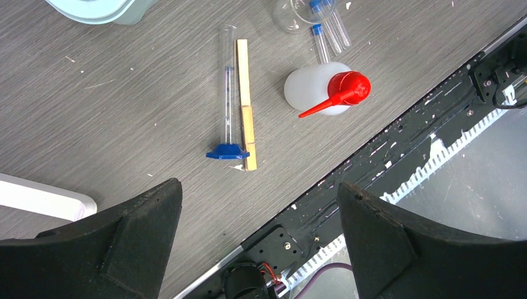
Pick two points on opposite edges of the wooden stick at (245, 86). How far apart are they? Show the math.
Physical span ≈ 17.4 cm
Opposite edges: (242, 39), (251, 170)
Span in pixels = √((251 − 242)² + (170 − 39)²) = 131 px
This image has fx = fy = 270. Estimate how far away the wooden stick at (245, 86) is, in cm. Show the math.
Distance = focal length × physical span / span in pixels = 270 × 17.4 / 131 = 35.9 cm
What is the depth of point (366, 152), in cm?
43.9
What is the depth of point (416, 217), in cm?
9.1
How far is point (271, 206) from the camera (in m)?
0.417
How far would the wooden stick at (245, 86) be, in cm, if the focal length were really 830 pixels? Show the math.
Distance = focal length × physical span / span in pixels = 830 × 17.4 / 131 = 110.2 cm
